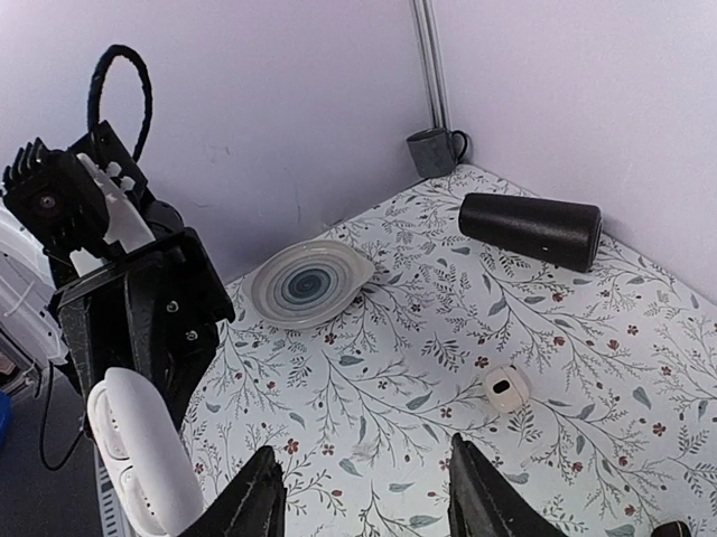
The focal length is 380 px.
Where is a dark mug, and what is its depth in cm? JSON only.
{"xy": [431, 145], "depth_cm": 73.8}
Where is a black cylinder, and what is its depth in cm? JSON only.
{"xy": [553, 232], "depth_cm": 47.4}
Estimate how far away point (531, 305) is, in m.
0.482
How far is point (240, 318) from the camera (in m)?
0.593
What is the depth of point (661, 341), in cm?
38.0
